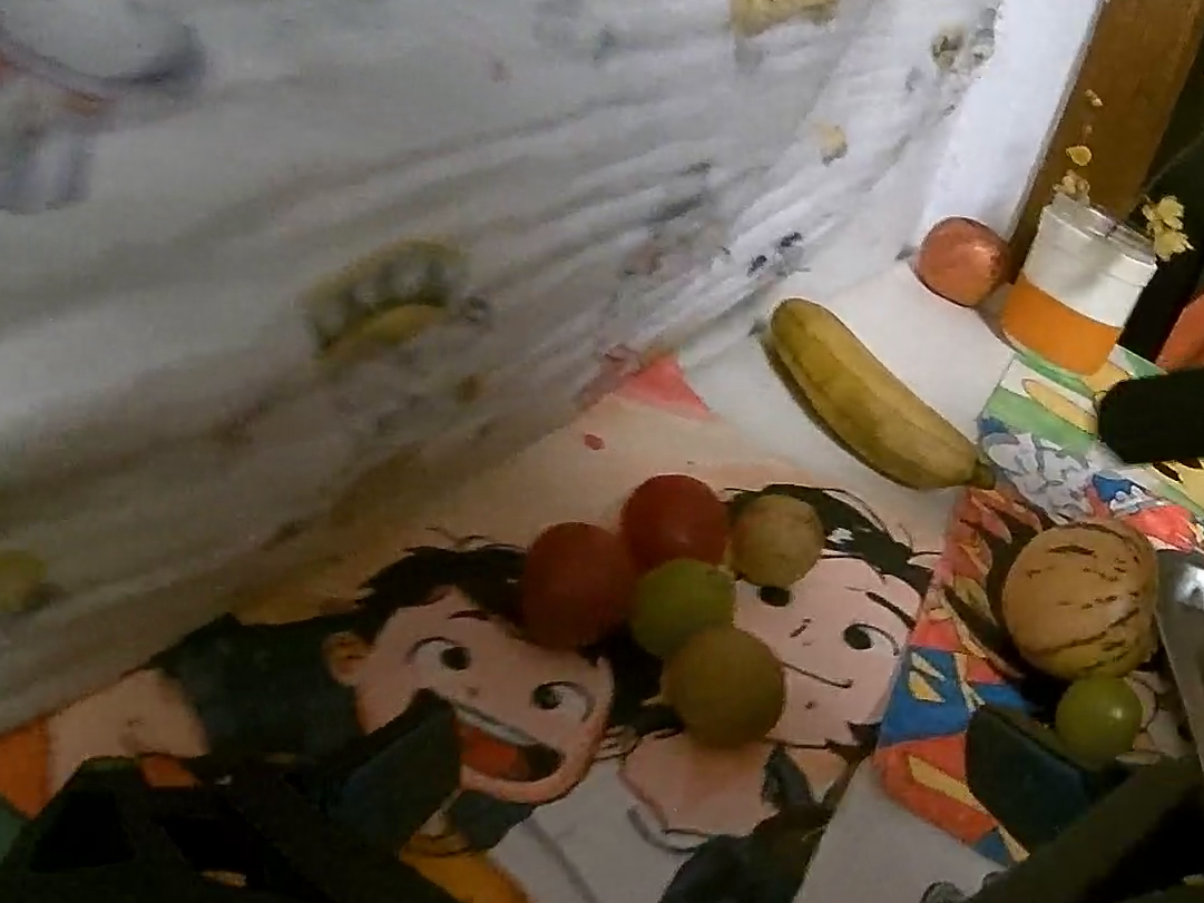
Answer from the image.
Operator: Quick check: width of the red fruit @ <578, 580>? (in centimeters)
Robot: around 2.7 centimeters
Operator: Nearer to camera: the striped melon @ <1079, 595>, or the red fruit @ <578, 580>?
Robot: the red fruit
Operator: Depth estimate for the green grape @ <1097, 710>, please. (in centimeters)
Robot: around 21.2 centimeters
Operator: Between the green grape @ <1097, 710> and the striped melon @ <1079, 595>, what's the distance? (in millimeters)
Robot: around 34 millimeters
